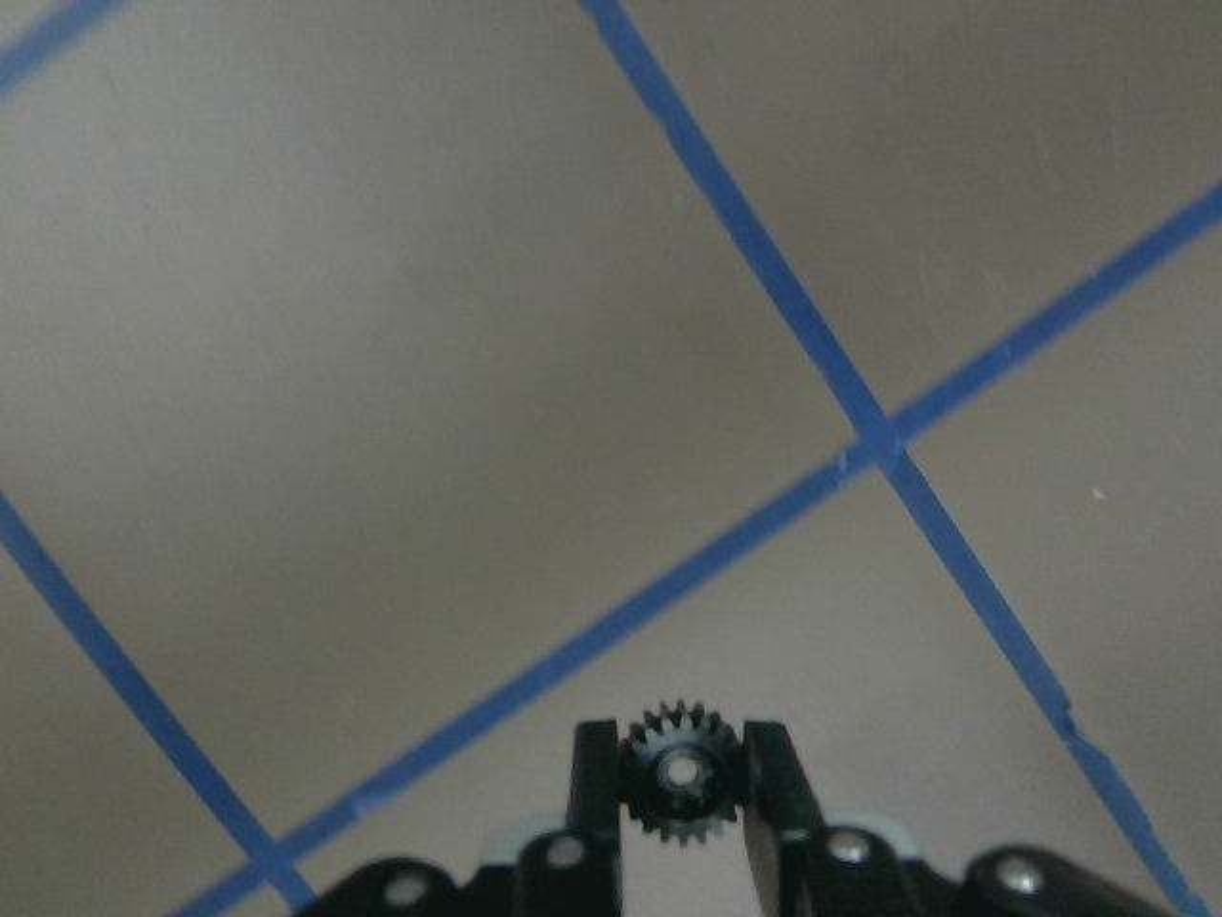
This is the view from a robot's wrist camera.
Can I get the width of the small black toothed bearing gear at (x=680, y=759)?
1.9 cm
